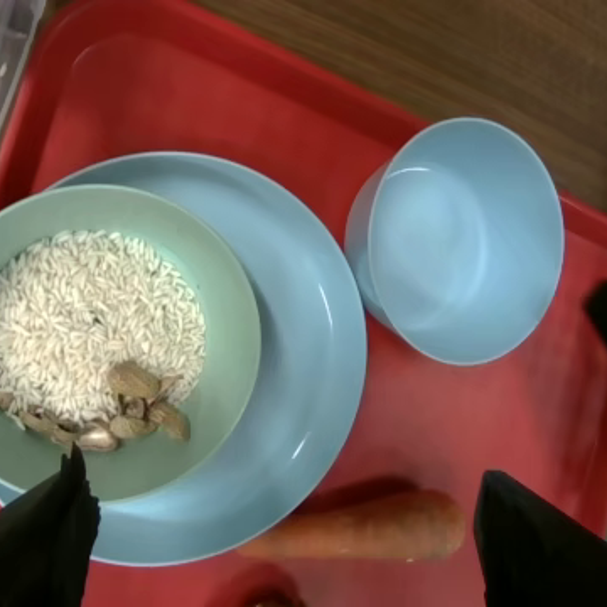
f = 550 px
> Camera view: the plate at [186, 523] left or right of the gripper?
Left, judging by the image.
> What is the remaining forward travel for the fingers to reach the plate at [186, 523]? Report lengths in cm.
I'd say 11.9 cm.
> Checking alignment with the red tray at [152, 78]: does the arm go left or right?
Left for the red tray at [152, 78].
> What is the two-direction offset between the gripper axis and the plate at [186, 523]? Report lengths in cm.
The gripper should go 4.7 cm left and 13.7 cm down.
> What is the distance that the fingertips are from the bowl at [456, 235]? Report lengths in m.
About 0.253 m straight-line.
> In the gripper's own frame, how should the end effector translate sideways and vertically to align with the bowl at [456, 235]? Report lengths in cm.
The sideways and vertical offset from the gripper's axis to the bowl at [456, 235] is 9.8 cm right and 3.0 cm down.
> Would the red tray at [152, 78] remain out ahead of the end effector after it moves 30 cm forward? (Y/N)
N.
